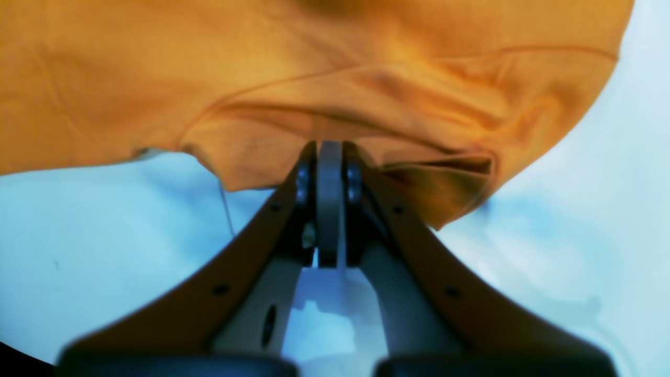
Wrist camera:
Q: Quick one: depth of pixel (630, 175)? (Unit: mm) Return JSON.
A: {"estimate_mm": 110}
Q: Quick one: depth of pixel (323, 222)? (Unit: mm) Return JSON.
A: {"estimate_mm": 93}
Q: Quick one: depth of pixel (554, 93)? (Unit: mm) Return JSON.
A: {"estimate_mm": 101}
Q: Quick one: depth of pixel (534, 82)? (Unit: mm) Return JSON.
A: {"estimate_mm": 101}
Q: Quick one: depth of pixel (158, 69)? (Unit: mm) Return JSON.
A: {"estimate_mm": 126}
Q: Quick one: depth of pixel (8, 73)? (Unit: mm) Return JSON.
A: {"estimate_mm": 139}
